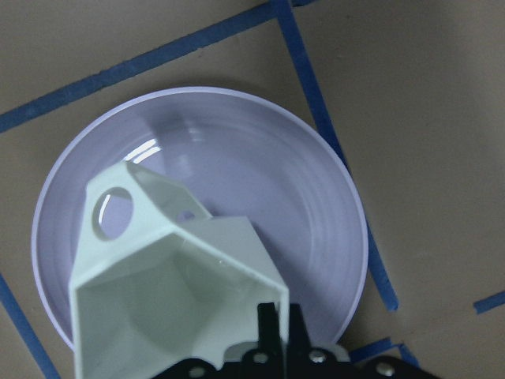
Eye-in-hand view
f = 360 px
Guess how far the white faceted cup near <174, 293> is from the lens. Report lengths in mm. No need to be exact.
215

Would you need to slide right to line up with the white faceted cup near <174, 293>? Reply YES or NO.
NO

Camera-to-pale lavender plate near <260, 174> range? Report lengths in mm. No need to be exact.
231

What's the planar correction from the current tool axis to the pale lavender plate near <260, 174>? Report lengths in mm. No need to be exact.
left: 9 / up: 60

